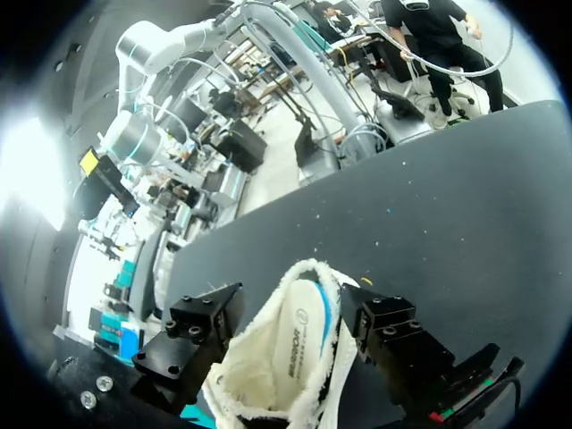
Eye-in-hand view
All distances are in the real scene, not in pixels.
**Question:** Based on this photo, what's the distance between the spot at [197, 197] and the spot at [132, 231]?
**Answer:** 8.2 ft

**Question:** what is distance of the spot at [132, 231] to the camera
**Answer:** 10.0 ft

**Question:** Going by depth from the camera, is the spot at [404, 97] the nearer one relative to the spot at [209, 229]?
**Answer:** yes

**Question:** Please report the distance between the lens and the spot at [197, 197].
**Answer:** 7.1 ft

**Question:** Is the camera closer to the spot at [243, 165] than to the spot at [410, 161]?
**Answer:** no

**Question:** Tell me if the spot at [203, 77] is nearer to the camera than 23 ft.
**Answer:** yes

